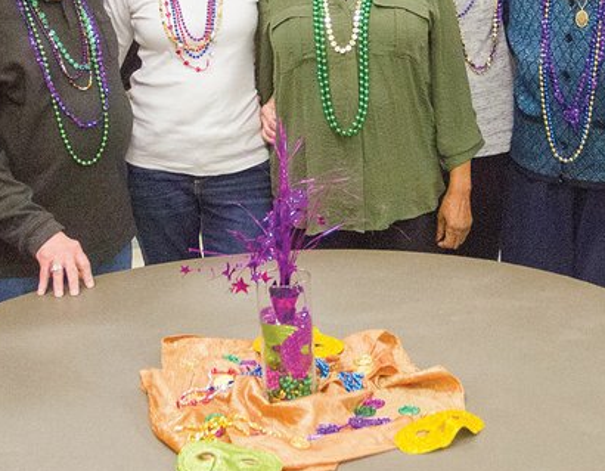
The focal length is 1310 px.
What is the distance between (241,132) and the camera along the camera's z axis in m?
2.87

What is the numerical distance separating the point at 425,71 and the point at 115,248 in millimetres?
753

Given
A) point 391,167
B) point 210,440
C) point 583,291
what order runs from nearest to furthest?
point 210,440
point 583,291
point 391,167

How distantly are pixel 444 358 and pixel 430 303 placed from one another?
245 millimetres

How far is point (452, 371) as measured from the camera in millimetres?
2055

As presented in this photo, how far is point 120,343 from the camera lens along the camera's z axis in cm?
221

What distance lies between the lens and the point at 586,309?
2.26m

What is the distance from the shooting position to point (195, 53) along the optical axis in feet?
9.29

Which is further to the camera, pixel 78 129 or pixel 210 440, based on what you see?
pixel 78 129

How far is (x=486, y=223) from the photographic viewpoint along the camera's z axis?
10.2 feet

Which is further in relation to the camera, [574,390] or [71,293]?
[71,293]

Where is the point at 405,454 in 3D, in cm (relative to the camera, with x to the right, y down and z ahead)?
(14, 30, 181)

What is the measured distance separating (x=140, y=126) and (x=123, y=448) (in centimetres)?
116

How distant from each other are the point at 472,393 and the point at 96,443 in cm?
56

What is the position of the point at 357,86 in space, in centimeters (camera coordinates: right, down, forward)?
(12, -31, 273)

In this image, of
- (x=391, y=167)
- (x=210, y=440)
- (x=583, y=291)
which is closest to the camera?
(x=210, y=440)

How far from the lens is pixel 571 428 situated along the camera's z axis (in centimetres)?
184

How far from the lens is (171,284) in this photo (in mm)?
2488

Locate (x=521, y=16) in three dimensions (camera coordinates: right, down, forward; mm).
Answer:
(487, -486, 2896)

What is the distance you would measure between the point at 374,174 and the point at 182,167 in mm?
422

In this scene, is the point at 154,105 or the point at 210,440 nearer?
the point at 210,440

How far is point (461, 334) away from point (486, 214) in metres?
0.94

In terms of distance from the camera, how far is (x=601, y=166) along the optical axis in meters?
2.84
